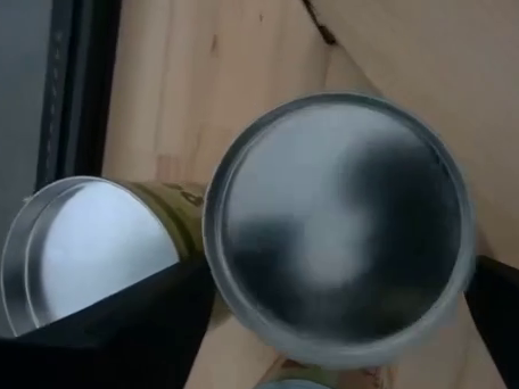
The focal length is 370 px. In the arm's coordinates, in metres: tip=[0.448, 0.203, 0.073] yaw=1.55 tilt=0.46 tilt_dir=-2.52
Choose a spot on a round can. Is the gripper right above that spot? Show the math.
Round can: at (339, 228)
Where the gripper would land: (348, 273)
Offset right in the picture ~ 0.002 m
Offset up in the picture ~ 0.014 m
Picture right, in the arm's axes = (cos(yaw), sin(yaw)) = (cos(1.55), sin(1.55)) = (0.021, 1.000)
Picture up, in the arm's axes = (-sin(yaw), cos(yaw)) = (-1.000, 0.021)
Move = offset right * picture right + offset up * picture up = 0.002 * (0.021, 1.000) + 0.014 * (-1.000, 0.021) = (-0.014, 0.002) m
Target = tip + move = (0.448, 0.203) + (-0.014, 0.002) = (0.434, 0.205) m
Distance to move = sqrt((-0.014)**2 + 0.002**2) = 0.014 m
Lined up (within 0.02 m)? 0.014 < 0.02, so yes
